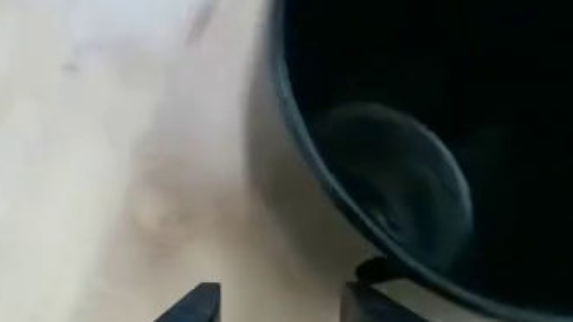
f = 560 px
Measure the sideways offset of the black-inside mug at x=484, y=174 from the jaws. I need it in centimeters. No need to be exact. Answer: right 7 cm
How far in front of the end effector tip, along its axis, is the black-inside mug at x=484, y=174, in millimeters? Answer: 68 mm
